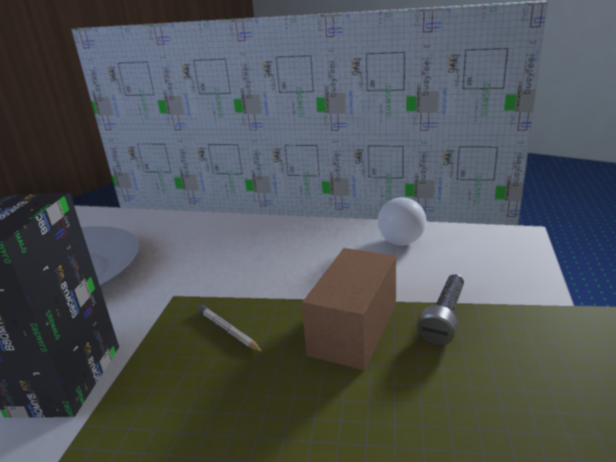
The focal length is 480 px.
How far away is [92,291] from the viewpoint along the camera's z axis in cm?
48.0

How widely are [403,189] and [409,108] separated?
0.563 feet

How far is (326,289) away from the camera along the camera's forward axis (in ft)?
1.569

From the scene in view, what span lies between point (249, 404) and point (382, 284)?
0.562 ft

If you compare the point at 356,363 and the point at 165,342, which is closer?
the point at 356,363

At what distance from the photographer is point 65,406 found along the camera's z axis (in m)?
0.439

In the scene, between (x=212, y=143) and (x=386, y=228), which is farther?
(x=212, y=143)

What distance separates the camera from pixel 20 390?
43.4cm

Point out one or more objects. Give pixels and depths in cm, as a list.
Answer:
- bolt (440,316): 47.3 cm
- ball (402,221): 64.0 cm
- pencil (229,328): 53.0 cm
- box (350,307): 44.8 cm

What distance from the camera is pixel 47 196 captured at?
17.36 inches

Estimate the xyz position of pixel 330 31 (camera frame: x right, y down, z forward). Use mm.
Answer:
(44, -383, 923)

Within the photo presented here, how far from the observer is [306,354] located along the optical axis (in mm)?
491

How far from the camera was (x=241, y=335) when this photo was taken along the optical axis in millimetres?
517

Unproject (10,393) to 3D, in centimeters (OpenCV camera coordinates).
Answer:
(-26.4, 14.4, 43.6)

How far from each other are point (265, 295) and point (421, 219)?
0.761 feet

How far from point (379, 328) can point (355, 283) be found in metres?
0.057

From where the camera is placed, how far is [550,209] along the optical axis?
257.3 centimetres

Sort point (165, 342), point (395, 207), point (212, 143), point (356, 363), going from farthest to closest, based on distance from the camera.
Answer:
point (212, 143), point (395, 207), point (165, 342), point (356, 363)
